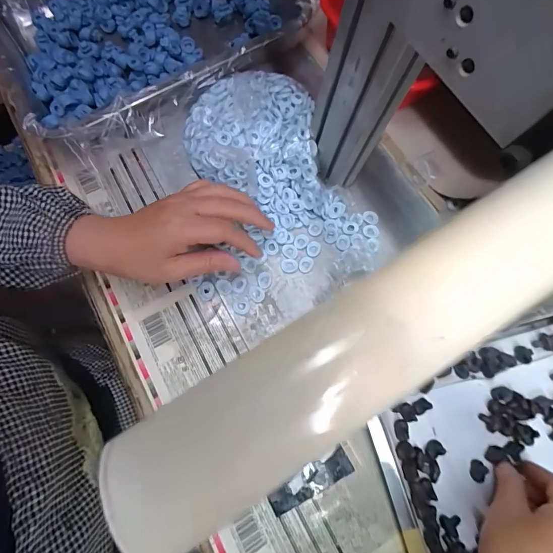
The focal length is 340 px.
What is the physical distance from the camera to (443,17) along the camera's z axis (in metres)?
0.148

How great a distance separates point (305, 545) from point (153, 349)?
21.6 cm

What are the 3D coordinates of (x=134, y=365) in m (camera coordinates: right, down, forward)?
(-0.142, 0.084, 0.345)

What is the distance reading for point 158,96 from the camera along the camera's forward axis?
0.348 metres

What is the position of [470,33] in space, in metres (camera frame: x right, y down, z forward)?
(0.085, -0.108, 0.144)

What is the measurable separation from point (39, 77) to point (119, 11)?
0.471 feet

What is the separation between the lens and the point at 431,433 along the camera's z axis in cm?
35.0

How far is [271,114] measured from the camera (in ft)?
1.105

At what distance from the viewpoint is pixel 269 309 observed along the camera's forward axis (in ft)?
1.160

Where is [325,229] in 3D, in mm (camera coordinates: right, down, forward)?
(51, -54, 370)

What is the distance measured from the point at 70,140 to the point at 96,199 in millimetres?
69

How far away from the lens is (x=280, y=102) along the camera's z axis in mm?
337

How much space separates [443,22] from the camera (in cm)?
15.0

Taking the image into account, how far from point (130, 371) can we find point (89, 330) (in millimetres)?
197

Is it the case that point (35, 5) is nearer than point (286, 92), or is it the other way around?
point (286, 92)

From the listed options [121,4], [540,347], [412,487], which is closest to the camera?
[412,487]

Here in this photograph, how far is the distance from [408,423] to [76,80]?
1.682ft

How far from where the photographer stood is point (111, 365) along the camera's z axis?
16.30 inches

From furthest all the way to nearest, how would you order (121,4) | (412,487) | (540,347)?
(121,4) > (540,347) > (412,487)

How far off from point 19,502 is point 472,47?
329 millimetres

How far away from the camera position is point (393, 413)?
1.142ft

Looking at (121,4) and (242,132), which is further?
(121,4)
